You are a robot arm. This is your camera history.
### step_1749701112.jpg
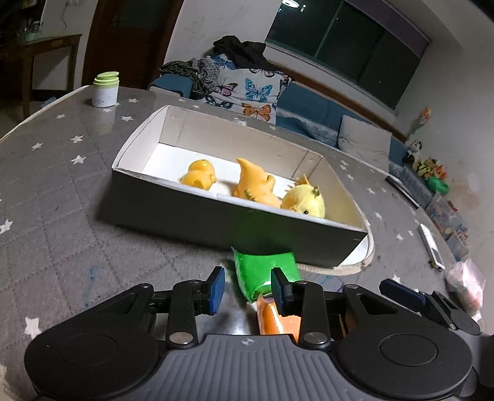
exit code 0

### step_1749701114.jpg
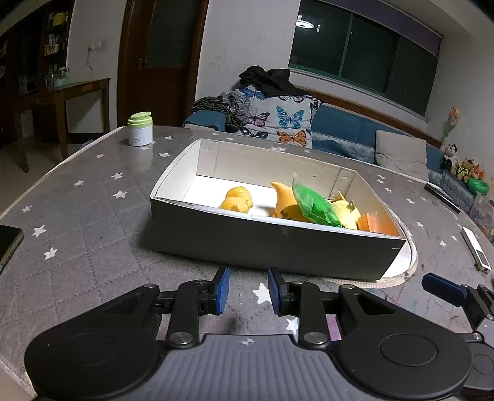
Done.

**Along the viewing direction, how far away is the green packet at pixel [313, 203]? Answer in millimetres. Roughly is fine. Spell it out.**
two hundred twenty-four millimetres

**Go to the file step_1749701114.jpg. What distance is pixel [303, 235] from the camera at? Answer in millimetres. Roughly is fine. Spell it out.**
two hundred nine millimetres

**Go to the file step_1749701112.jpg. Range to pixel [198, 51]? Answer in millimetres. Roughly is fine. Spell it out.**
one thousand five hundred twenty-two millimetres

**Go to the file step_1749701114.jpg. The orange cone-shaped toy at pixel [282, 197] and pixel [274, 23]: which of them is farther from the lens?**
pixel [274, 23]

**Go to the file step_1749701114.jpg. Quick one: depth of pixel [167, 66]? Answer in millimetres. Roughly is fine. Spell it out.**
one thousand seven hundred ninety-eight millimetres

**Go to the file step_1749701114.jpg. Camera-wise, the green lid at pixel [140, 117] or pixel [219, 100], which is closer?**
the green lid at pixel [140, 117]

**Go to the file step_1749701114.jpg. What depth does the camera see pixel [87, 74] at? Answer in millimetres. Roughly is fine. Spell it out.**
one thousand six hundred twelve millimetres

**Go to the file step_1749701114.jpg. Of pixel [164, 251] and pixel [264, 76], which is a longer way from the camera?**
pixel [264, 76]

